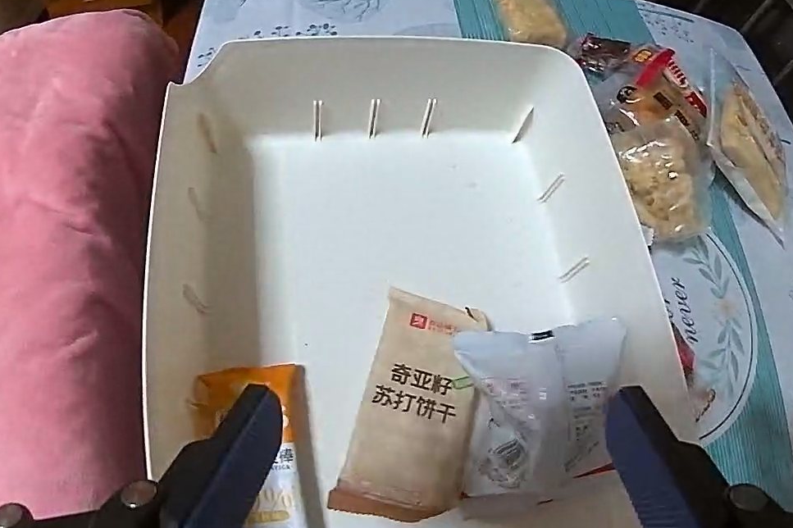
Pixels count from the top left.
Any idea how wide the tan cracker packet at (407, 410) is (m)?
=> I'd put it at 0.060 metres.
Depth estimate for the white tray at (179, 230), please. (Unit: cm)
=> I'd estimate 23.4 centimetres.
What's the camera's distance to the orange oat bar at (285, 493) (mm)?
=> 222 millimetres or so.
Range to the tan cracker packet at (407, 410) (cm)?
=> The depth is 25.7 centimetres.
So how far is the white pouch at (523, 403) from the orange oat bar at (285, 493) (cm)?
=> Approximately 12.4 centimetres.
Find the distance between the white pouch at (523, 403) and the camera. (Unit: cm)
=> The camera is 22.6 centimetres from the white pouch at (523, 403).
